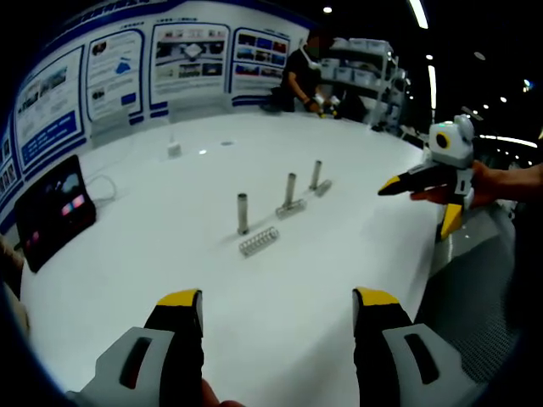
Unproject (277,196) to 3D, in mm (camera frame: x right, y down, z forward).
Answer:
(5, -20, 315)

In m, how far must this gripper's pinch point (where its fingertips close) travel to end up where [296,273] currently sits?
0.083

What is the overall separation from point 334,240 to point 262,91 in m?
2.649

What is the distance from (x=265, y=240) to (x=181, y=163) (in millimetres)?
315

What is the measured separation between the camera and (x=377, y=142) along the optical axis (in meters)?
0.846

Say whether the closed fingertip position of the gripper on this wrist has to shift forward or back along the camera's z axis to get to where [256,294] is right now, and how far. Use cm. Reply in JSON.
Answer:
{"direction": "forward", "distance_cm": 5.4}

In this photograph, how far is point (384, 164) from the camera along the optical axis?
54.9 cm

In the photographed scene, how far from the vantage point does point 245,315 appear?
15.0 cm

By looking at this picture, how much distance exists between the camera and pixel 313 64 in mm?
1193

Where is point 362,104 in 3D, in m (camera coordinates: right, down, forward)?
(1.223, -1.429, 1.972)

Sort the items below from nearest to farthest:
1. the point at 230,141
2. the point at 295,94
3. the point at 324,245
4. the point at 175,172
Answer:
the point at 324,245
the point at 175,172
the point at 230,141
the point at 295,94

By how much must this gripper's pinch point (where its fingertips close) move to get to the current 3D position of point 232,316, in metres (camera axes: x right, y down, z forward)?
(-0.044, 0.046, 0.031)

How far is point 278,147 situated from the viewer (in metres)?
0.531

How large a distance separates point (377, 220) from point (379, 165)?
33.8 cm

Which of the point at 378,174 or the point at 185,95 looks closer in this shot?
the point at 378,174

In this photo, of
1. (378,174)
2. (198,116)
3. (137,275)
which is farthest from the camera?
(198,116)

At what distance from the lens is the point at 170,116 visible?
80.8 cm

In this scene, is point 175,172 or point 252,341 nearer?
point 252,341

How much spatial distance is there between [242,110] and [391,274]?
255.6cm

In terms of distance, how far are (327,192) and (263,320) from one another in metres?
0.264

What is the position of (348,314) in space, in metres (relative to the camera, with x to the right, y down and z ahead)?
(0.078, 0.112, 0.154)

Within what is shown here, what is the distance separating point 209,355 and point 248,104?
2.656 meters

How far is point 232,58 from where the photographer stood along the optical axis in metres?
1.630

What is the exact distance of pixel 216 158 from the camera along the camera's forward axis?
43.2 cm

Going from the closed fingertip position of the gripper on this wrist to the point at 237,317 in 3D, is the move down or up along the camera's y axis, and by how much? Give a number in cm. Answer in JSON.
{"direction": "down", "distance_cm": 4.7}

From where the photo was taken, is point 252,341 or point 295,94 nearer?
point 252,341

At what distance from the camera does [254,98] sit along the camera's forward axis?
222.0 centimetres
